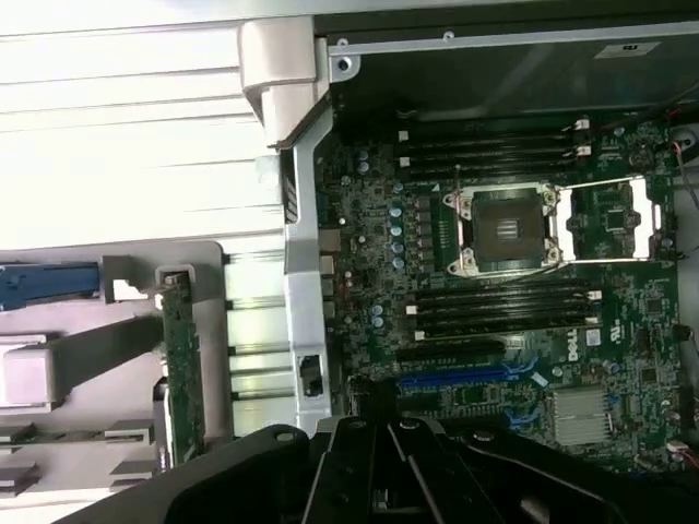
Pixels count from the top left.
Taking depth into account, the spot at pixel (x=215, y=278) and the spot at pixel (x=417, y=304) are 17.0 cm apart.
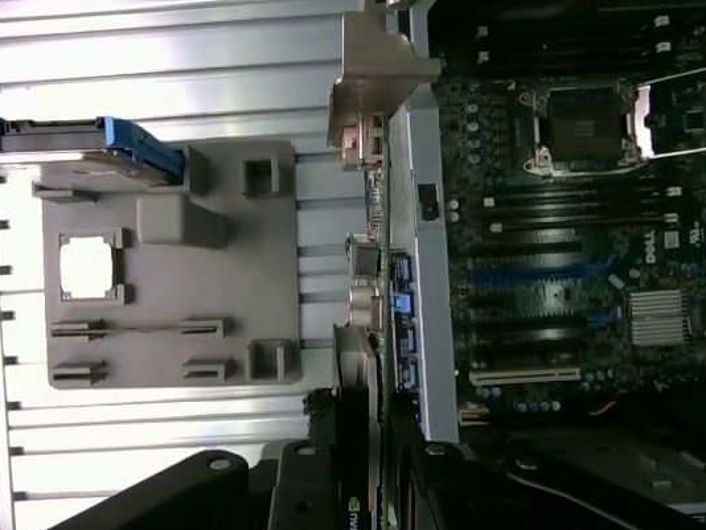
Taking depth into account, the spot at pixel (x=147, y=208) and the spot at pixel (x=663, y=185) are 39.7 cm apart.
